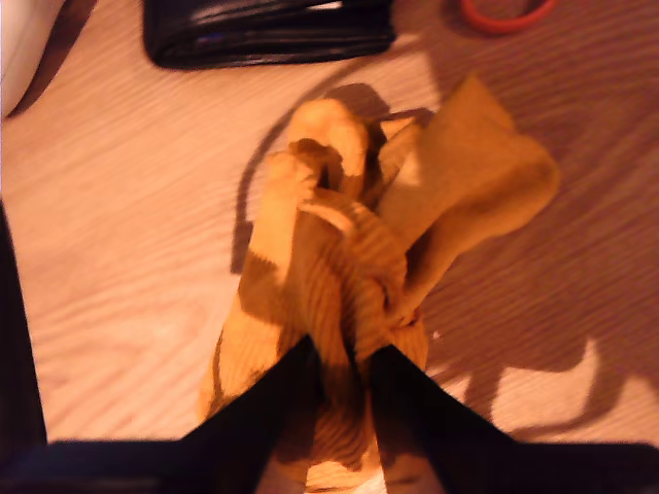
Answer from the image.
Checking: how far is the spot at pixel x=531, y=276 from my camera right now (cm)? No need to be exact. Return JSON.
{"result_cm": 15}
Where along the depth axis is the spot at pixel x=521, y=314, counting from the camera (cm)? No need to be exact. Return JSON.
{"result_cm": 15}
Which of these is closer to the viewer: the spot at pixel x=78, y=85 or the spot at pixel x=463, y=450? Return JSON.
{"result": "spot at pixel x=463, y=450"}
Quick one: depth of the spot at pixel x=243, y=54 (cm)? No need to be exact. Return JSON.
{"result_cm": 16}
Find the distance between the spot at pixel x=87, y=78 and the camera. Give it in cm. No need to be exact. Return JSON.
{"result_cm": 18}
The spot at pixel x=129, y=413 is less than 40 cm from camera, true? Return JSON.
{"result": true}
